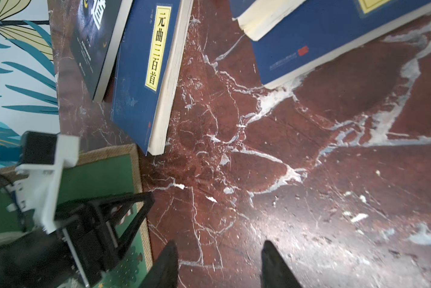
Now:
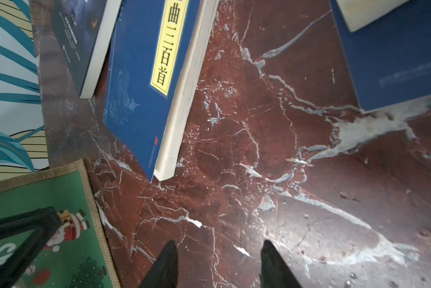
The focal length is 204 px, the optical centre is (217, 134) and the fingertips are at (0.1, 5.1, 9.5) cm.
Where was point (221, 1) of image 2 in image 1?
[189, 26]
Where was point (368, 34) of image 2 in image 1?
[264, 41]
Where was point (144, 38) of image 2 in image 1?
[140, 53]
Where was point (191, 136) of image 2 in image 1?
[175, 121]
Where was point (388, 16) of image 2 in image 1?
[271, 31]
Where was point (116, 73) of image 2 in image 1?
[120, 80]
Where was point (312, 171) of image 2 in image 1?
[248, 131]
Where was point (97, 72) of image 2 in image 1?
[106, 81]
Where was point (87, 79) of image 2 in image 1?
[98, 86]
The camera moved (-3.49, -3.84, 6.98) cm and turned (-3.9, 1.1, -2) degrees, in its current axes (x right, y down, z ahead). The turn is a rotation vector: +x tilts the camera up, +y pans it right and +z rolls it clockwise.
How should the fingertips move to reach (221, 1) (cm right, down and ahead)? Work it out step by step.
Same point in image 1: (189, 26)
Lens distortion: small
Without the rotation = (189, 26) rotated by (3.9, -1.1, 2) degrees = (188, 6)
Shift in x = 188 - 221 = -33 px
Pixels from centre = 188 - 217 = -29 px
Depth = (focal length * move right - pixels from centre * move ahead) / shift = (204 * (-3.49) - (-29) * 6.98) / (-33) = (-711.96 - (-202.42)) / (-33) = -509.54 / (-33) = 15.4 cm
Right of the camera ≈ 0.3 cm
Down from the camera ≈ -9.3 cm
Offset = (right, down, depth) - fingertips = (0.3, -9.3, 15.4) - (0.1, 5.1, 9.5) = (0.2, -14.4, 5.9) cm
Between the fingers? no
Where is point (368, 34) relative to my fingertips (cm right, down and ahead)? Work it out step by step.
Same point in image 1: (264, 41)
Lens distortion: small
Without the rotation = (264, 41) rotated by (3.9, -1.1, 2) degrees = (265, 26)
Shift in x = 265 - 368 = -103 px
Pixels from centre = 265 - 217 = 48 px
Depth = (focal length * move right - pixels from centre * move ahead) / shift = (204 * (-3.49) - 48 * 6.98) / (-103) = (-711.96 - 335.04) / (-103) = -1047 / (-103) = 10.2 cm
Right of the camera ≈ 7.6 cm
Down from the camera ≈ -4.7 cm
Offset = (right, down, depth) - fingertips = (7.6, -4.7, 10.2) - (0.1, 5.1, 9.5) = (7.5, -9.8, 0.7) cm
Between the fingers? no
